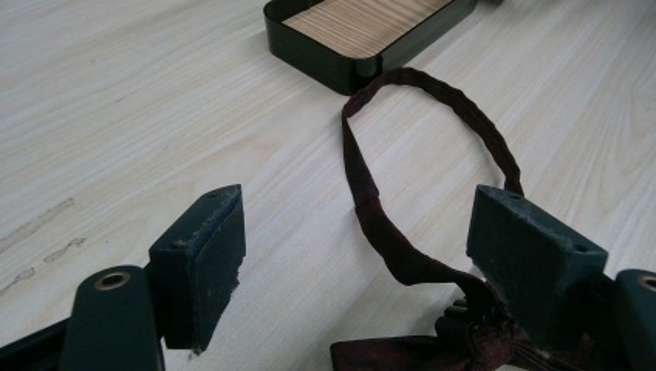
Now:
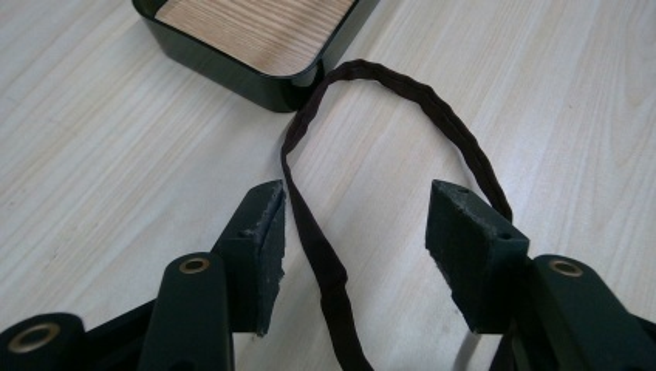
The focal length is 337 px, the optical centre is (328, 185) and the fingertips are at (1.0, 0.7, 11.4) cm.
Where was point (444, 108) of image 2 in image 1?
[471, 106]
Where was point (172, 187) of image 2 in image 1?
[257, 124]
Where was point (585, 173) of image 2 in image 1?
[592, 173]
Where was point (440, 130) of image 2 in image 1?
[466, 124]
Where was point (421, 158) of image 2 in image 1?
[449, 140]
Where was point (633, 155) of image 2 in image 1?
[638, 168]
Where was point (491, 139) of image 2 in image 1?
[509, 138]
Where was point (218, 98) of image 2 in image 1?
[302, 81]
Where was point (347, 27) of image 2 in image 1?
[406, 42]
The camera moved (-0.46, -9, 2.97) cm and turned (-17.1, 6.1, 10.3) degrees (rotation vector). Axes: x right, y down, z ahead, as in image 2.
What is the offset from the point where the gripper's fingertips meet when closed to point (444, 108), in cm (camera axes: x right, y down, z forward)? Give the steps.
Match in image 1: (471, 106)
Lens distortion: small
Without the rotation = (471, 106) rotated by (17.1, -6.1, -10.3) degrees = (419, -31)
Parallax in y = -31 − 108 = -139 px
Pixels from centre = -31 − 185 = -216 px
Depth = (focal length × move down − pixels from centre × move ahead) / parallax = (337 × (-9) − (-216) × 2.97) / (-139) = (-3033 − (-641.52)) / (-139) = -2391.48 / (-139) = 17.2 cm
Right of the camera = (x − centre x) × depth / focal length = (444 − 328) × 17.2 / 337 = 5.9 cm
Down from the camera = (y − centre y) × depth / focal length = (108 − 185) × 17.2 / 337 = -3.9 cm
From the fingertips = (right, down, depth) − fingertips = (5.9, -3.9, 17.2) − (1.0, 0.7, 11.4) = (4.9, -4.6, 5.8) cm
Would the fingertips close on that exact spot? no
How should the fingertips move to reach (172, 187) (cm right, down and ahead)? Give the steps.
Match in image 1: (257, 124)
Lens distortion: small
Without the rotation = (257, 124) rotated by (17.1, -6.1, -10.3) degrees = (188, 27)
Parallax in y = 27 − 187 = -160 px
Pixels from centre = 27 − 185 = -158 px
Depth = (focal length × move down − pixels from centre × move ahead) / parallax = (337 × (-9) − (-158) × 2.97) / (-160) = (-3033 − (-469.26)) / (-160) = -2563.74 / (-160) = 16.0 cm
Right of the camera = (x − centre x) × depth / focal length = (172 − 328) × 16.0 / 337 = -7.4 cm
Down from the camera = (y − centre y) × depth / focal length = (187 − 185) × 16.0 / 337 = 0.1 cm
From the fingertips = (right, down, depth) − fingertips = (-7.4, 0.1, 16.0) − (1.0, 0.7, 11.4) = (-8.4, -0.6, 4.6) cm
Would the fingertips close on that exact spot? no
